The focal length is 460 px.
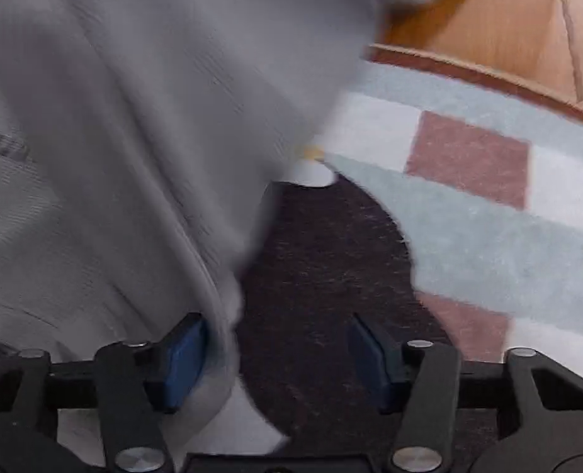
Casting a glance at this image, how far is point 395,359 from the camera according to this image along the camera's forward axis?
0.097 meters

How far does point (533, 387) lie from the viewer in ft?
0.252

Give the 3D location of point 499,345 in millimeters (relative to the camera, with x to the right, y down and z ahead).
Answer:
(92, 48, 190)

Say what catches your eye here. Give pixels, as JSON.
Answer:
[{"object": "grey shirt", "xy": [131, 46]}]

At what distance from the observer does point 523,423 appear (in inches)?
2.53

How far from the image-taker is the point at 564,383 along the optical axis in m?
0.078

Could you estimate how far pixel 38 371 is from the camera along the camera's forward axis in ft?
0.262

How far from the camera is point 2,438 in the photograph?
0.180 ft

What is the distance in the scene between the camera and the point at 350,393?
6.63 inches

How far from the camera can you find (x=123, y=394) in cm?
7.5

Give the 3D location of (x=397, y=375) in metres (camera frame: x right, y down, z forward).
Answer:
(0.022, 0.029, 0.092)
